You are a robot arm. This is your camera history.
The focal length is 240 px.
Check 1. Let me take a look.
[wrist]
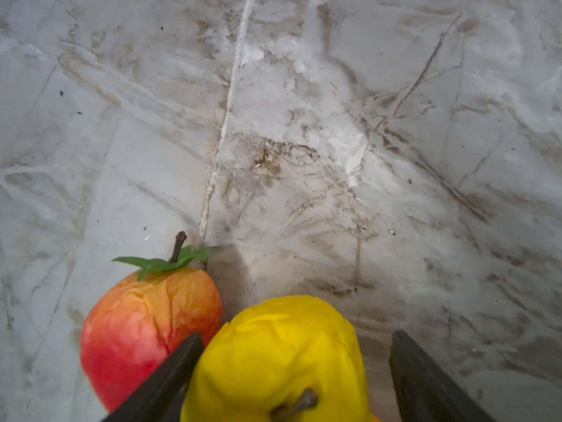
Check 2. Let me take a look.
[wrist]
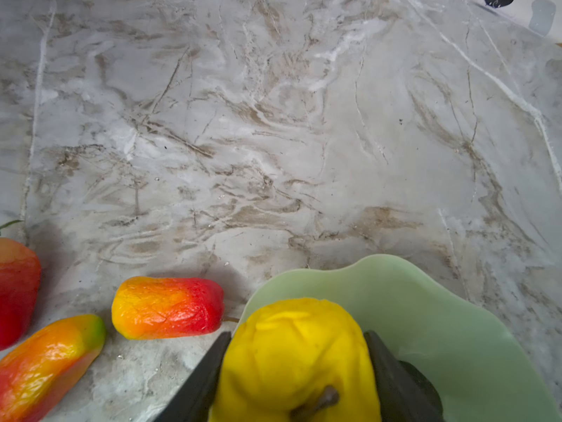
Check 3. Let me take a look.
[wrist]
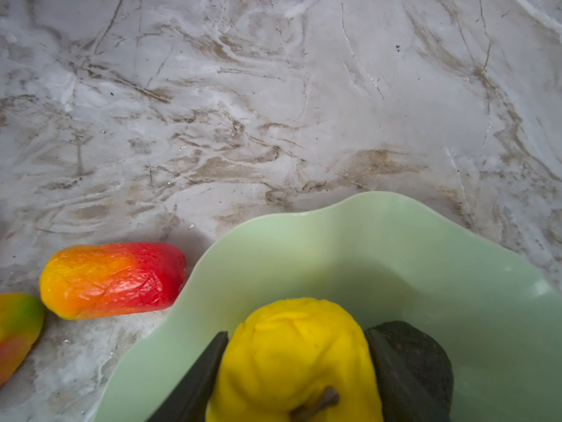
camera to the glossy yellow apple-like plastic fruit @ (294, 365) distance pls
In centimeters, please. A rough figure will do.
7
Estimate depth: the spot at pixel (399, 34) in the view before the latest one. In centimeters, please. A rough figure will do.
28
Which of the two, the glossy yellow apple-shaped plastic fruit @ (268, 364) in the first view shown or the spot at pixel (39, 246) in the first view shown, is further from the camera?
spot at pixel (39, 246) in the first view shown
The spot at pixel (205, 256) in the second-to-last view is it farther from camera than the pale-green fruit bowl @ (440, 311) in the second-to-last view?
Yes.
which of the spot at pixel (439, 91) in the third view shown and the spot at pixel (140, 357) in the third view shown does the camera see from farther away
spot at pixel (439, 91) in the third view shown
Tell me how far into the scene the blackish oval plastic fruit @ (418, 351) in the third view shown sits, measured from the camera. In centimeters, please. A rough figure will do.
11
